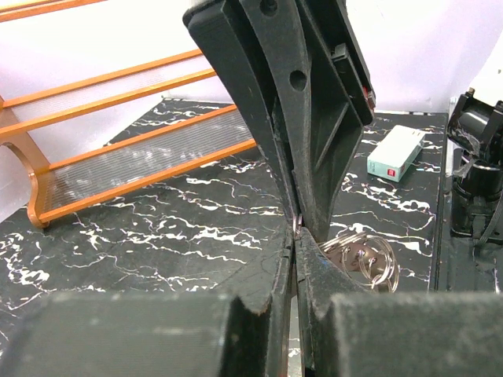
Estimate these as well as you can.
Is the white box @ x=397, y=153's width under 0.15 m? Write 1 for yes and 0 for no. 1
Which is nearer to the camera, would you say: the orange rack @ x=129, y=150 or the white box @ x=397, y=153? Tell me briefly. Closer: the white box
